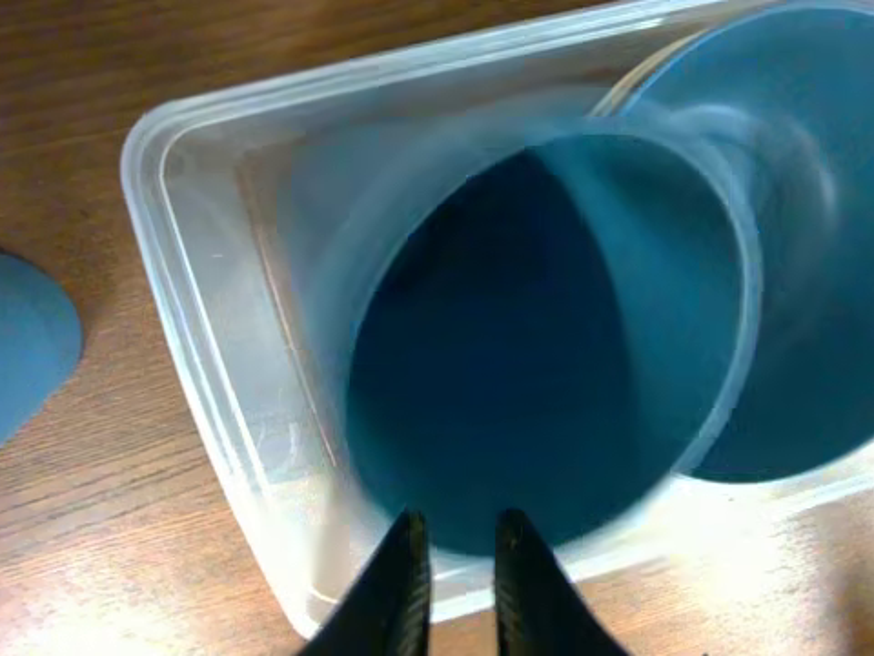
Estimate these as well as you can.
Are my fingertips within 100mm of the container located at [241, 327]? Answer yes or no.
no
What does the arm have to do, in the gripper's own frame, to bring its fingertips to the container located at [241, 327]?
left by 102mm; down by 45mm; forward by 170mm
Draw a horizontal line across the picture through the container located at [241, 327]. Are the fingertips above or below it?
below
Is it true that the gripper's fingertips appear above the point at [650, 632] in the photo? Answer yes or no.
yes
